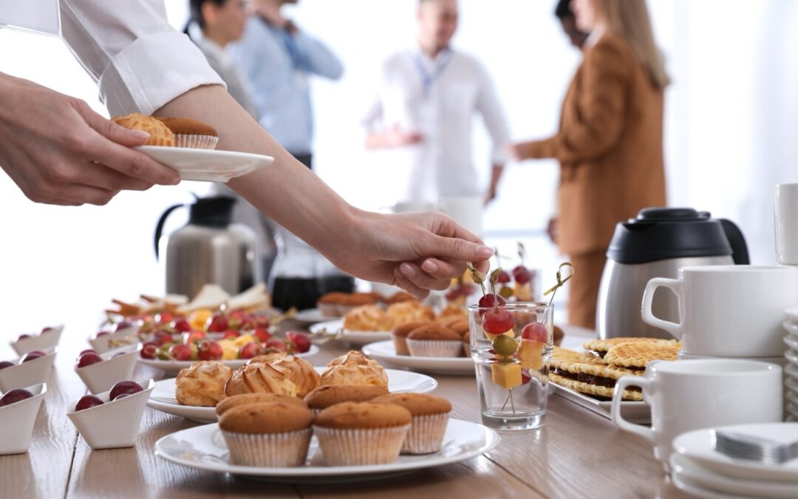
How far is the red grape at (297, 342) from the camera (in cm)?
142.5
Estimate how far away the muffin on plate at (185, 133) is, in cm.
100.4
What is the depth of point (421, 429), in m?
0.760
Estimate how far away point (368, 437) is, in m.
0.715
